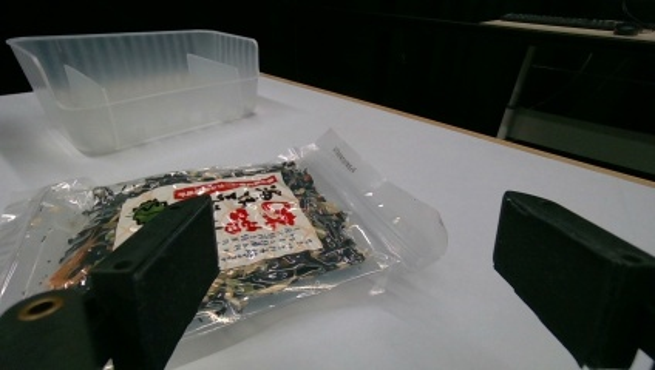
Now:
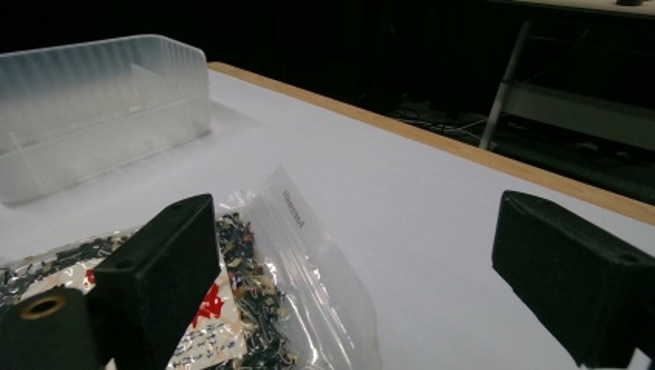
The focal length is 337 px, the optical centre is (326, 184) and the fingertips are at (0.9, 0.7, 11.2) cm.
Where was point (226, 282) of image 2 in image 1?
[295, 203]
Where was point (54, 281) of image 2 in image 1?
[147, 196]
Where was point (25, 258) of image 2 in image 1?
[117, 183]
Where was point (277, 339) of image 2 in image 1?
[347, 240]
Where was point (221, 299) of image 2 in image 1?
[293, 214]
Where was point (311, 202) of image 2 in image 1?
[362, 154]
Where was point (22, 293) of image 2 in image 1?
[121, 205]
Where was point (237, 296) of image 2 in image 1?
[306, 213]
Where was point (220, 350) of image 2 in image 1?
[299, 244]
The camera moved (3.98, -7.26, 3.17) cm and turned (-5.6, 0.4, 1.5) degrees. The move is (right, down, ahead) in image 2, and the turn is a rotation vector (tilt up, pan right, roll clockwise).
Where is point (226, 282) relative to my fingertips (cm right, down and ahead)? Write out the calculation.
Match in image 1: (295, 203)
Lens distortion: small
Without the rotation = (295, 203) rotated by (5.6, -0.4, -1.5) degrees = (293, 171)
Parallax in y = 171 - 282 = -111 px
Pixels from centre = 171 - 184 = -13 px
Depth = (focal length * move down - pixels from centre * move ahead) / parallax = (337 * (-7.26) - (-13) * 3.17) / (-111) = (-2446.62 - (-41.21)) / (-111) = -2405.41 / (-111) = 21.7 cm
Right of the camera = (x - centre x) * depth / focal length = (226 - 326) * 21.7 / 337 = -6.4 cm
Down from the camera = (y - centre y) * depth / focal length = (282 - 184) * 21.7 / 337 = 6.3 cm
Offset = (right, down, depth) - fingertips = (-6.4, 6.3, 21.7) - (0.9, 0.7, 11.2) = (-7.3, 5.6, 10.5) cm
If I closed now, would that point be between the fingertips? no
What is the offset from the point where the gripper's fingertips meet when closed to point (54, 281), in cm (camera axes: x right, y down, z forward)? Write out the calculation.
Match in image 1: (147, 196)
Lens distortion: small
Without the rotation = (147, 196) rotated by (5.6, -0.4, -1.5) degrees = (144, 168)
Parallax in y = 168 - 281 = -113 px
Pixels from centre = 168 - 184 = -16 px
Depth = (focal length * move down - pixels from centre * move ahead) / parallax = (337 * (-7.26) - (-16) * 3.17) / (-113) = (-2446.62 - (-50.72)) / (-113) = -2395.9 / (-113) = 21.2 cm
Right of the camera: about -17.3 cm
Down from the camera: about 6.2 cm
Offset = (right, down, depth) - fingertips = (-17.3, 6.2, 21.2) - (0.9, 0.7, 11.2) = (-18.2, 5.5, 10.0) cm
If I closed now, would that point be between the fingertips? no
